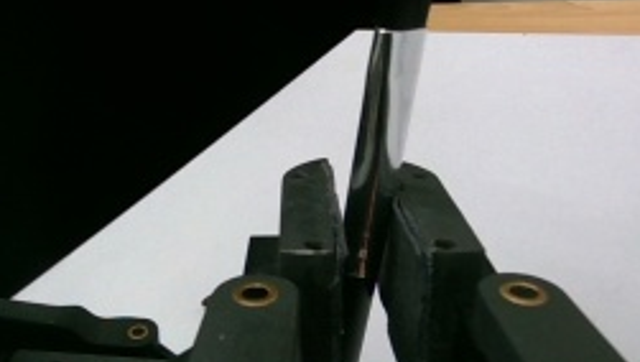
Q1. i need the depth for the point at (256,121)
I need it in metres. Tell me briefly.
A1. Approximately 0.533 meters.

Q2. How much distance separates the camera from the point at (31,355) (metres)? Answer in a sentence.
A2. That's 0.127 meters.

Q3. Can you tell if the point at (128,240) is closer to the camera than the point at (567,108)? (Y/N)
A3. N

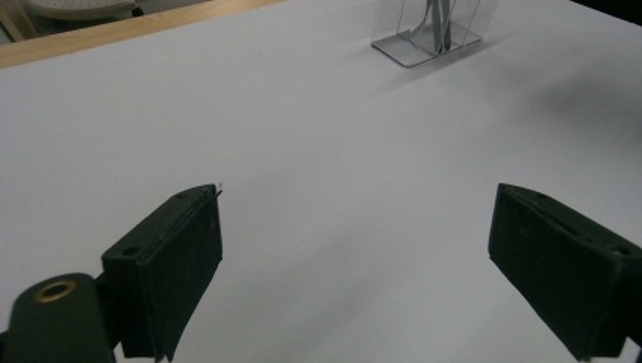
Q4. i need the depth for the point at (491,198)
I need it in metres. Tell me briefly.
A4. Approximately 0.226 meters.

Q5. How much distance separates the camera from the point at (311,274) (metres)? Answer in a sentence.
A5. That's 0.184 meters.

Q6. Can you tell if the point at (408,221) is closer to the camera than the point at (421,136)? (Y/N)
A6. Y

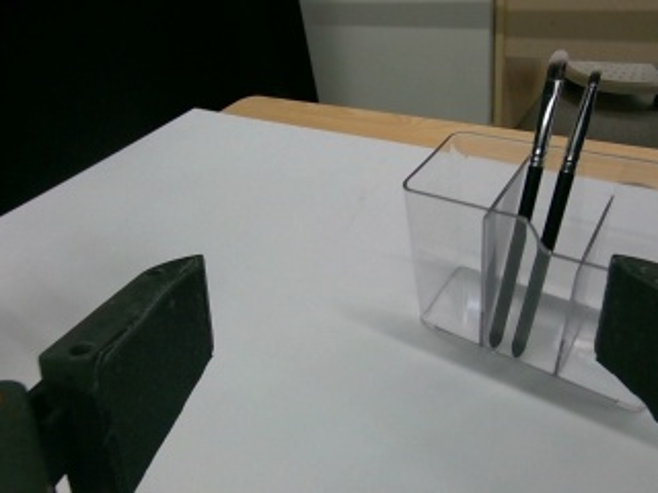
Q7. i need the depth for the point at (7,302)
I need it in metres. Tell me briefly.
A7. Approximately 0.380 meters.

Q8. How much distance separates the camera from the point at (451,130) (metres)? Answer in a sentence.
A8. That's 0.492 meters.

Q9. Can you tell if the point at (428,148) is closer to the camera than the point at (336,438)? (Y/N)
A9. N

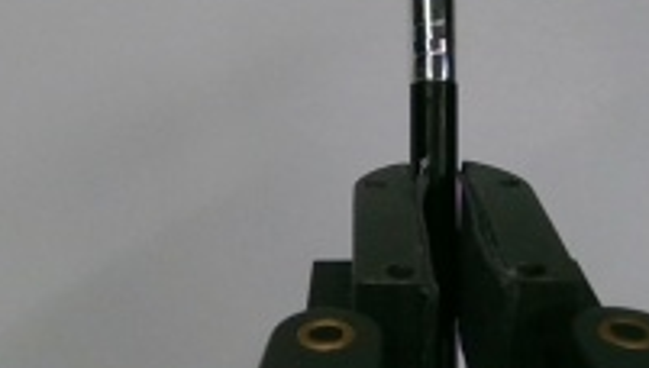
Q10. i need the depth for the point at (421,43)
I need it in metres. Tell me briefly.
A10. Approximately 0.092 meters.

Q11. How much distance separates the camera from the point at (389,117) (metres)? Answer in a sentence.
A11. That's 0.224 meters.

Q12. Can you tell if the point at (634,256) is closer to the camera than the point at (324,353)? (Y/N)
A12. N

